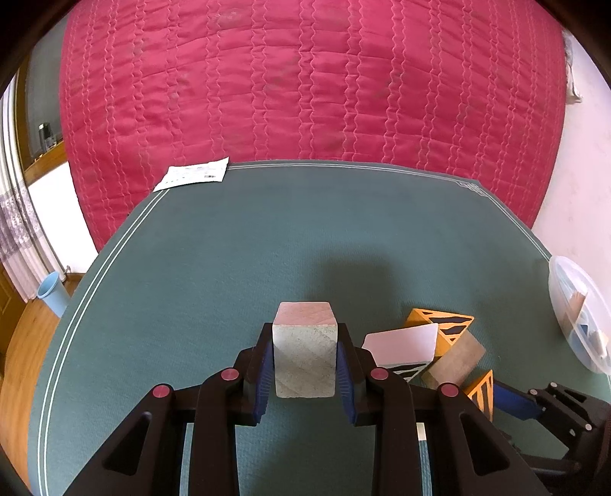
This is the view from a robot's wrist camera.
Seen from the camera, the spot at (219, 199) lies at a depth of 33.4 cm.
A string stretched from the spot at (408, 102) to the spot at (219, 199) would measure 46.7 cm.
Seen from the camera, the spot at (375, 345) lies at a depth of 15.9 cm.
The spot at (430, 408) is at a depth of 6.3 cm.
Along the camera's viewing axis, the spot at (460, 370) is 13.6 cm out.
As the crow flies, the spot at (290, 127) to the spot at (460, 370) is 51.3 cm.
